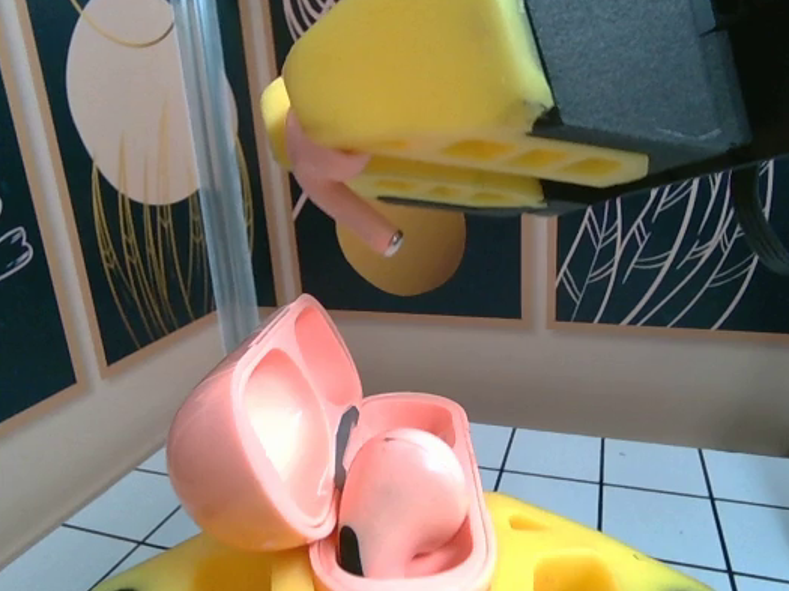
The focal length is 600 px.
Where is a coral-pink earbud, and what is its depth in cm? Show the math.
Position in the image: (403, 509)
Opposite edges: (340, 503), (468, 503)
Span in pixels = 468 - 340 = 128 px
Actual span ≈ 1.4 cm
Distance = focal length × actual span / span in pixels = 600 × 1.4 / 128 = 6.6 cm
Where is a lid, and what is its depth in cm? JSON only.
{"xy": [253, 444], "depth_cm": 5.9}
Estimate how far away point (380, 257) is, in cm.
78.9
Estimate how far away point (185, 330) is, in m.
0.794
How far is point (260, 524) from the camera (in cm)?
6.0
